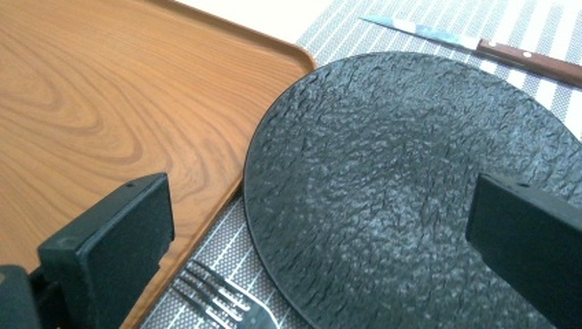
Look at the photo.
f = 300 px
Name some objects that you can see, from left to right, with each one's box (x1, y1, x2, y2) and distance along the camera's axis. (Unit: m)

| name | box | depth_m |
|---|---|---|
| brown wooden tray | [0, 0, 314, 326] | 0.242 |
| silver fork | [172, 260, 279, 329] | 0.169 |
| round black stone plate | [244, 53, 582, 329] | 0.189 |
| knife with wooden handle | [361, 15, 582, 89] | 0.235 |

